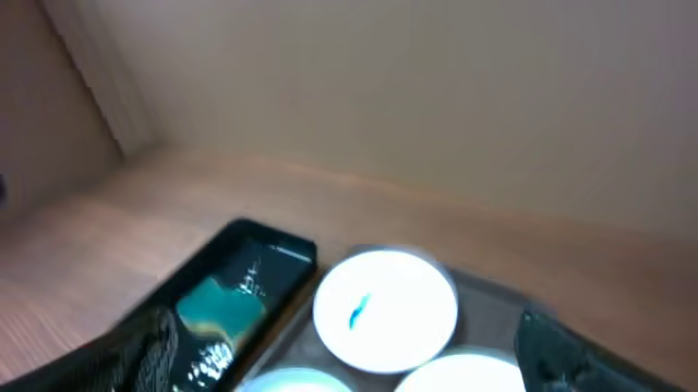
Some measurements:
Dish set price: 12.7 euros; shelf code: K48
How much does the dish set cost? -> 12.7 euros
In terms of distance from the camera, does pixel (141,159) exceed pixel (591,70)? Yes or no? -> yes
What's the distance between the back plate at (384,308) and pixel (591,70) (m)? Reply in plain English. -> Roughly 0.405 metres.
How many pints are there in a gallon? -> 8 pints
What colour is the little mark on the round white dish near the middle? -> Bright blue
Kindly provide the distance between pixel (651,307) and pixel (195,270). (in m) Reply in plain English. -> That's roughly 0.628 metres.
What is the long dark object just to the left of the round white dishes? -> It looks like a narrow black tray with something shiny in it.
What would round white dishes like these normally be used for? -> Holding or serving food
